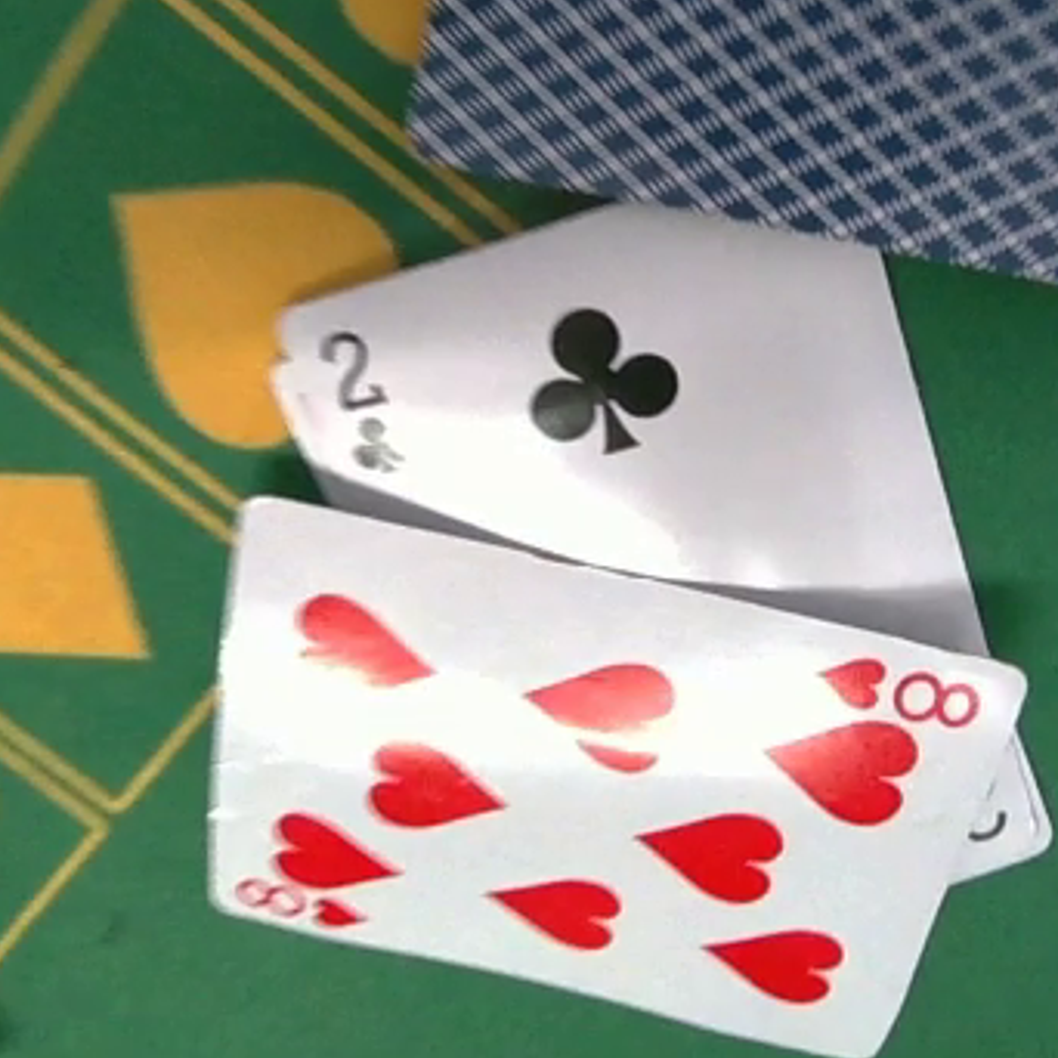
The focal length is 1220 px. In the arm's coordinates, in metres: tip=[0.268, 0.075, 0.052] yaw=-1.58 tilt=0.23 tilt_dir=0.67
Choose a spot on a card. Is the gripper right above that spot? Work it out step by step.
Card: at (651, 796)
Spot straight below the gripper: (564, 572)
Error right in the image ≈ 0.010 m
Error up in the image ≈ -0.027 m
Image right, in the arm's axes = (cos(yaw), sin(yaw)) = (cos(-1.58), sin(-1.58)) = (-0.009, -1.000)
Image up, in the arm's axes = (-sin(yaw), cos(yaw)) = (1.000, -0.009)
Move = error right * image right + error up * image up = 0.010 * (-0.009, -1.000) + (-0.027) * (1.000, -0.009) = (-0.027, -0.010) m
Target = tip + move = (0.268, 0.075) + (-0.027, -0.010) = (0.241, 0.065) m
Distance to move = sqrt((-0.027)^2 + (-0.010)^2) = 0.029 m
Lined up (within 0.02 m)? 0.029 >= 0.02, so no
